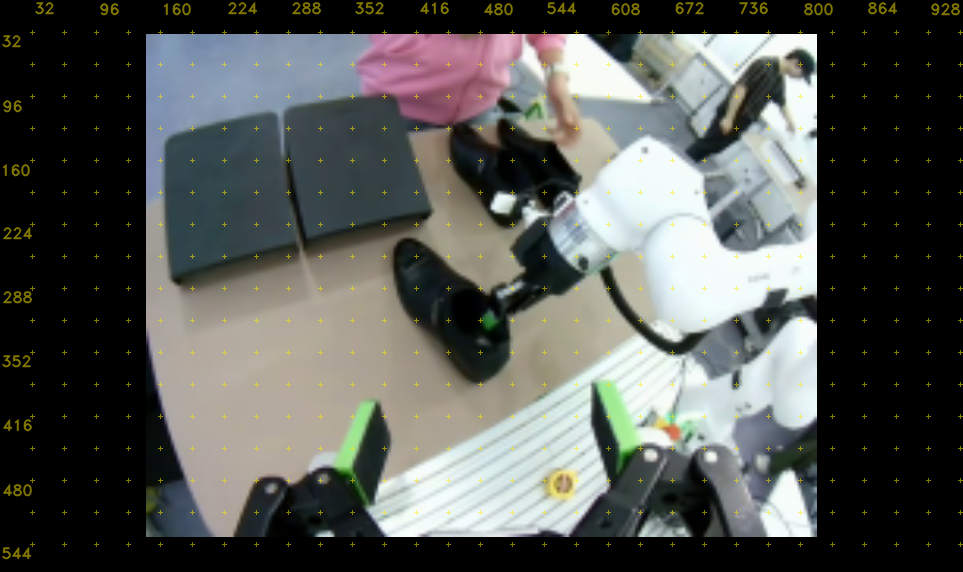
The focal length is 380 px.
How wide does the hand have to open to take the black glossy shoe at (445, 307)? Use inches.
3.9
